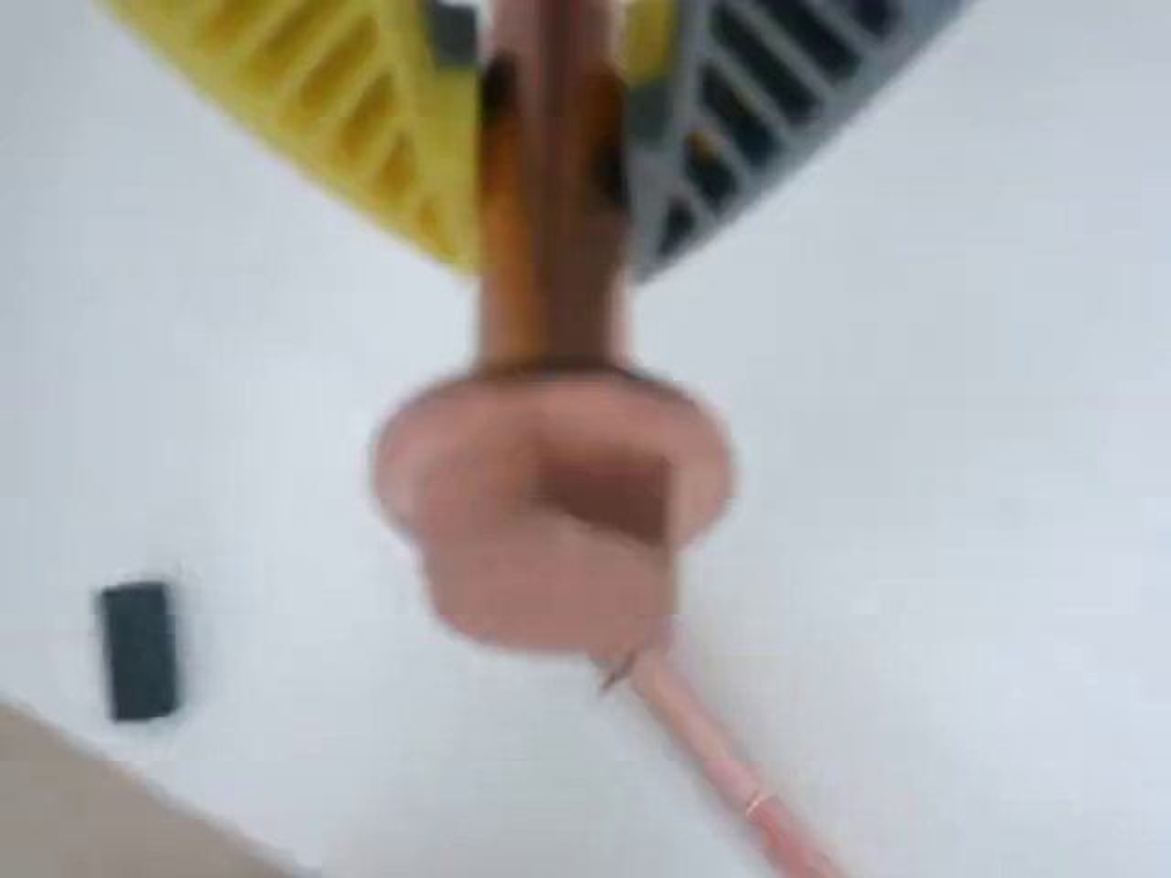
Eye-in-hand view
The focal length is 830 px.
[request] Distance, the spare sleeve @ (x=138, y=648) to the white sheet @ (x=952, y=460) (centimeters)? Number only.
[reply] 36.2
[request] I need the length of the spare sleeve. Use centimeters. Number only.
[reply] 4.8
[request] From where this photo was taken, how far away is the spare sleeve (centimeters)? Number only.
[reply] 30.0
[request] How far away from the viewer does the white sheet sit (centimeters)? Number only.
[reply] 40.5
